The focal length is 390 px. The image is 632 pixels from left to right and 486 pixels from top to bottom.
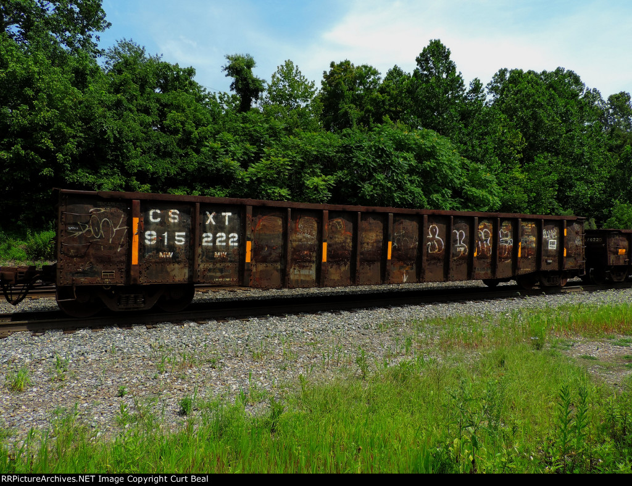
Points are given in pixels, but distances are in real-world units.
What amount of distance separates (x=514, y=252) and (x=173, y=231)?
1042 centimetres

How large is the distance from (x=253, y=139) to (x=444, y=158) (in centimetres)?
980

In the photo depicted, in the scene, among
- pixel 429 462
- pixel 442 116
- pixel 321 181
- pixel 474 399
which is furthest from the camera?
pixel 442 116

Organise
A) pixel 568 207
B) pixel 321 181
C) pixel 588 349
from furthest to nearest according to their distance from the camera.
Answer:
pixel 568 207
pixel 321 181
pixel 588 349

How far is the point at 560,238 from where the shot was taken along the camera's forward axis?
536 inches

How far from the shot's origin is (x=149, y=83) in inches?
965

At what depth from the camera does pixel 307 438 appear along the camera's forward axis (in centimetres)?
361

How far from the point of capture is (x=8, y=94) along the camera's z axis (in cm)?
1930

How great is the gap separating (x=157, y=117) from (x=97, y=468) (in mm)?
23873

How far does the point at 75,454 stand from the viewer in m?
3.31

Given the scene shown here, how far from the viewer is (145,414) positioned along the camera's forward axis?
4297mm

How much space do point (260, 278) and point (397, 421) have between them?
5.90 metres

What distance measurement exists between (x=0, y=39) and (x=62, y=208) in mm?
19851

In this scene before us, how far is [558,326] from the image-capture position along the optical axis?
840 cm

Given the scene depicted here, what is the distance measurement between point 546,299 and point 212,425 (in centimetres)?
1141

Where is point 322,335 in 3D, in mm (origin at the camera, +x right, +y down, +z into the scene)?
(131, 1865, 7879)

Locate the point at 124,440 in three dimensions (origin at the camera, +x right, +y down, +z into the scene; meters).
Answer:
(-1.65, 1.71, 3.37)

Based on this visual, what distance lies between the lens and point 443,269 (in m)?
11.6

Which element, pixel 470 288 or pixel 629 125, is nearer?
pixel 470 288

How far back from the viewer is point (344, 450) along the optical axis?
141 inches

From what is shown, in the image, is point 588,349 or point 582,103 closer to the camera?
point 588,349

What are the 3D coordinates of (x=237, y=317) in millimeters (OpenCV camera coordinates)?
(-1800, 1715, 8914)

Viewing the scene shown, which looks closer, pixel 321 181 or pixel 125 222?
pixel 125 222
